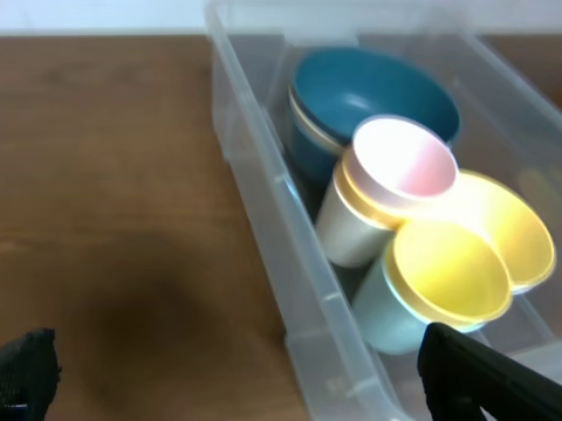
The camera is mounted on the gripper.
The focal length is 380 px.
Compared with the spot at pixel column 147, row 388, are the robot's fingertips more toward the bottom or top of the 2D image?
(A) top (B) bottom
A
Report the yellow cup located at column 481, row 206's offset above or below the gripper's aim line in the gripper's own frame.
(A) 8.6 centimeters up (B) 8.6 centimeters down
B
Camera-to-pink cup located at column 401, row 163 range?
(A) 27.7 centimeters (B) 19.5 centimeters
A
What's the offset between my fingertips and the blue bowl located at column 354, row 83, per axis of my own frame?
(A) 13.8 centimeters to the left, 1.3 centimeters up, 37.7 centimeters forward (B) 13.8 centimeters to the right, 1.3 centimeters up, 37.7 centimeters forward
B
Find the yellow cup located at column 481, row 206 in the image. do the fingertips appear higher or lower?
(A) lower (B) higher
A
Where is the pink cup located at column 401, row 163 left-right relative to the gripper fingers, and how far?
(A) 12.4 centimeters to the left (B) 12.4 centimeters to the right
B
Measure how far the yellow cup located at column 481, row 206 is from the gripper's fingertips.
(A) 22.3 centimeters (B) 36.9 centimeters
B
